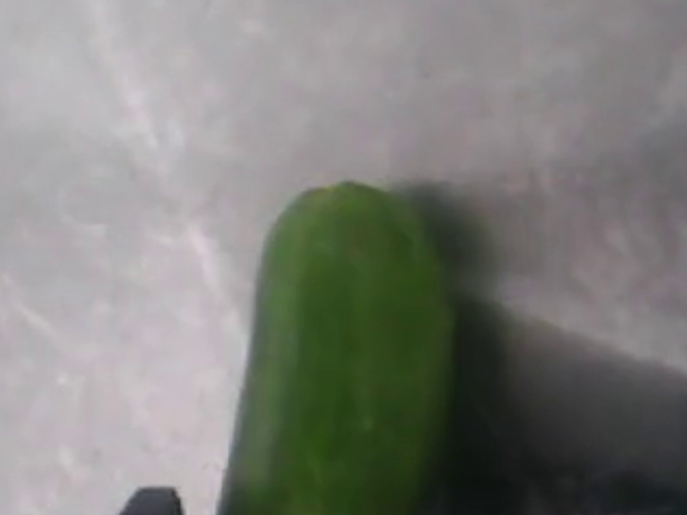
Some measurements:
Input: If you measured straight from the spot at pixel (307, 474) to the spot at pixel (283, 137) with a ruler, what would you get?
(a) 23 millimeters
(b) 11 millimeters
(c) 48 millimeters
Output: (c)
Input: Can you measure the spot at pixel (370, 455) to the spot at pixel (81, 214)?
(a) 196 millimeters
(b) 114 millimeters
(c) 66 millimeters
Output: (c)
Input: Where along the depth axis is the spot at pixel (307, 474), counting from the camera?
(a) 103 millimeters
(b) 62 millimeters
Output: (a)
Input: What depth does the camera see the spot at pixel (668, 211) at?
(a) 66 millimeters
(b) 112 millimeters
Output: (b)
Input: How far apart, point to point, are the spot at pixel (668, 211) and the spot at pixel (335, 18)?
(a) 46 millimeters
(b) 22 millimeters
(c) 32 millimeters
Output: (a)
